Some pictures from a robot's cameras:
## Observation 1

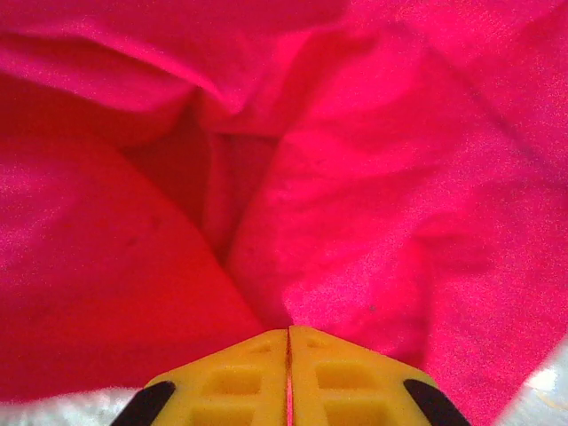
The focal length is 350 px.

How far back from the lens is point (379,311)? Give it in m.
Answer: 0.170
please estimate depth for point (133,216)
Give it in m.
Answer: 0.185
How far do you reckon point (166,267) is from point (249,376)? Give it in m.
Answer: 0.121
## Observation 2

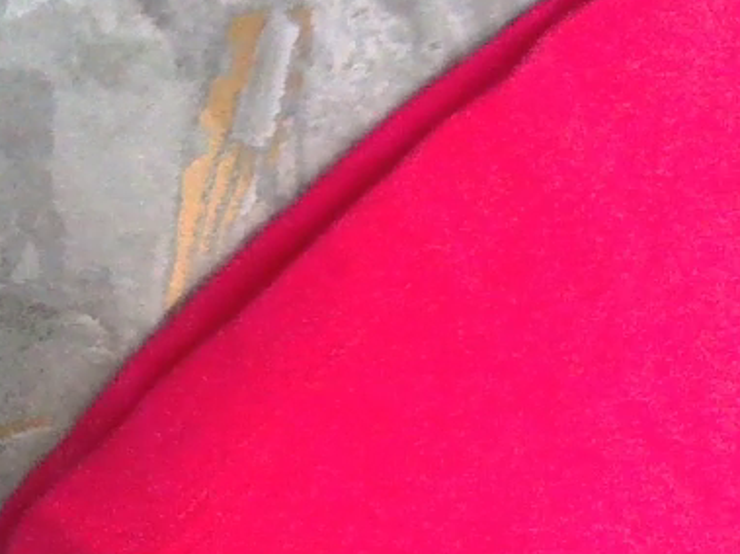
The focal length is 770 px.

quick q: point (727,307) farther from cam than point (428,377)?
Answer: yes
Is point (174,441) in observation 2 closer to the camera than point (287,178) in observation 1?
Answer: yes
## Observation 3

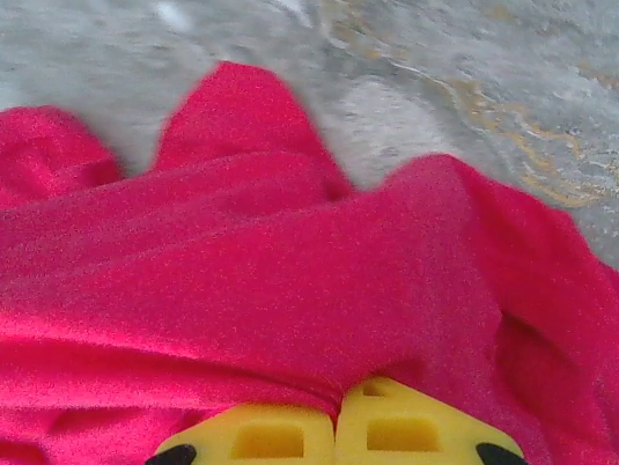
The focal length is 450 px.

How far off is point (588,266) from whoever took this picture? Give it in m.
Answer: 0.174
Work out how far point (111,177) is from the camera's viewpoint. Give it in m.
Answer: 0.298
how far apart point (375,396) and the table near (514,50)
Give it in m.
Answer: 0.184
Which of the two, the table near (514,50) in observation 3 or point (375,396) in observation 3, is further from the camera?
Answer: table near (514,50) in observation 3
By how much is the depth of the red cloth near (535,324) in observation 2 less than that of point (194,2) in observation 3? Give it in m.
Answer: 0.133
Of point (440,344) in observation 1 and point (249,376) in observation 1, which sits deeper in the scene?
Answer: point (440,344) in observation 1
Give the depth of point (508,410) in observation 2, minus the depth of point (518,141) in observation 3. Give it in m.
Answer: -0.052
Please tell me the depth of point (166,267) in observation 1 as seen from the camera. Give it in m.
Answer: 0.179
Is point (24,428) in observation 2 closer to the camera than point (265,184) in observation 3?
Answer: yes
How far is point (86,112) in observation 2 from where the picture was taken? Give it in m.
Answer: 0.103
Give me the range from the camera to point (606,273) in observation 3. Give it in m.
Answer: 0.178
